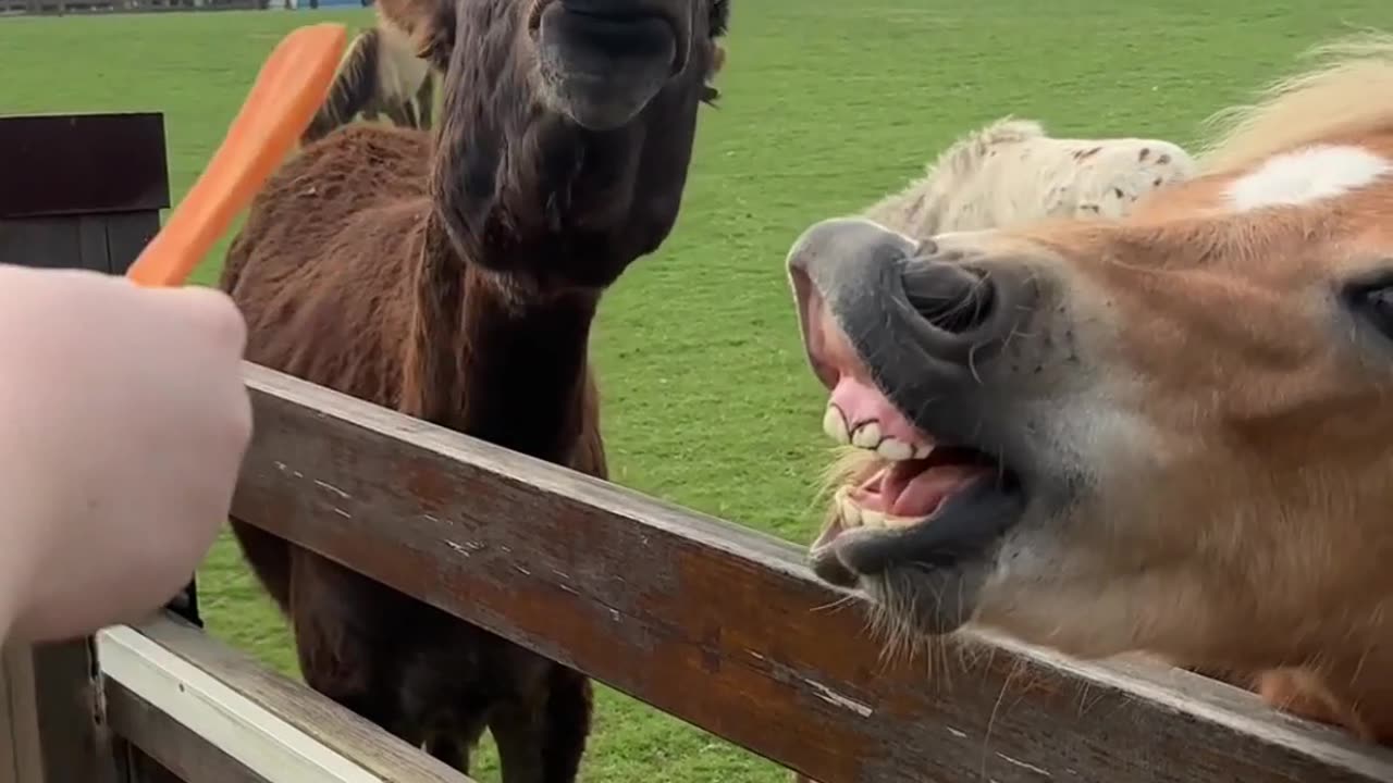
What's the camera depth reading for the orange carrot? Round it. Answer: approx. 40 inches
